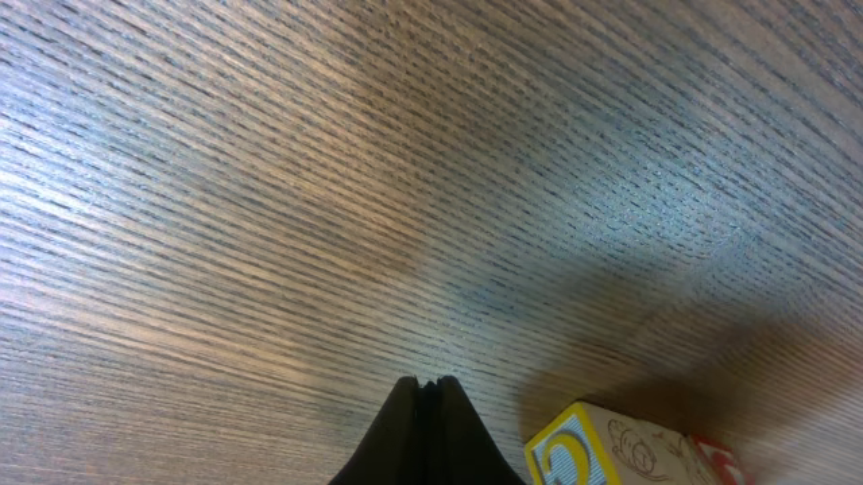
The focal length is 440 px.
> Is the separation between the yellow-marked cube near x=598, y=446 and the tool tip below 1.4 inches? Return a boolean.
False
